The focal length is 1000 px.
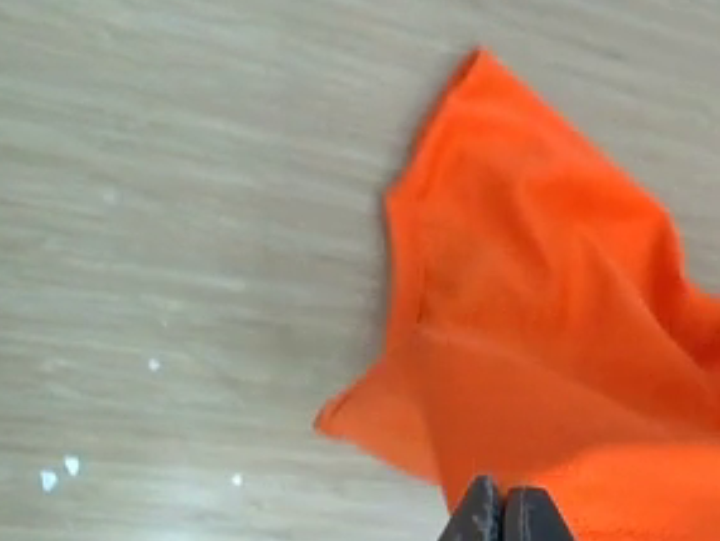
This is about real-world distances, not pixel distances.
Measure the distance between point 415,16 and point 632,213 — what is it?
0.472ft

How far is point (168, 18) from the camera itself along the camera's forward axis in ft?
1.504

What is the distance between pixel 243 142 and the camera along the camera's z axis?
1.506 feet

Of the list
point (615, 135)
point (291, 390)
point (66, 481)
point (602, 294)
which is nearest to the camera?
point (66, 481)

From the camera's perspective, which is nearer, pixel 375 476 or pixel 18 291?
pixel 18 291

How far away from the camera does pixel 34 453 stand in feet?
1.363

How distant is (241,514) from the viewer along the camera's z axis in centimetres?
43.3

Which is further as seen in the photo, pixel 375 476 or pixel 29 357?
pixel 375 476

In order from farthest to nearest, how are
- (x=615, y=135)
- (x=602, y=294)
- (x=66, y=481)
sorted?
(x=615, y=135), (x=602, y=294), (x=66, y=481)

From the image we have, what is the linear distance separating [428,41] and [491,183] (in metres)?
0.074

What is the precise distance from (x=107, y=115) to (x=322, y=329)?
0.413ft

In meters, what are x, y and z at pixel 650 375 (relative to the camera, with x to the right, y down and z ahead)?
(0.141, 0.051, 0.469)

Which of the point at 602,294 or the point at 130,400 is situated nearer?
the point at 130,400

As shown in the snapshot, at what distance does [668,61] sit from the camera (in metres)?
0.532

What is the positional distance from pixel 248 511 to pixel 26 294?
12.6 centimetres

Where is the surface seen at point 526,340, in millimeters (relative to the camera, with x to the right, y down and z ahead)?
(80, 33, 470)

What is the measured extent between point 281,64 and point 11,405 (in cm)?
18.6

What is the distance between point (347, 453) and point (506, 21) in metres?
0.228

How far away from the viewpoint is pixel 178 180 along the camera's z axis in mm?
449

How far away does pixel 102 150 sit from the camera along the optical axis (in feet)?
1.449

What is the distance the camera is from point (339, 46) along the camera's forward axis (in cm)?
47.9

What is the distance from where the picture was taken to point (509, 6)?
0.508 metres

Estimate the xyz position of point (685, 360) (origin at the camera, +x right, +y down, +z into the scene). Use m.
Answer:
(0.162, 0.044, 0.476)
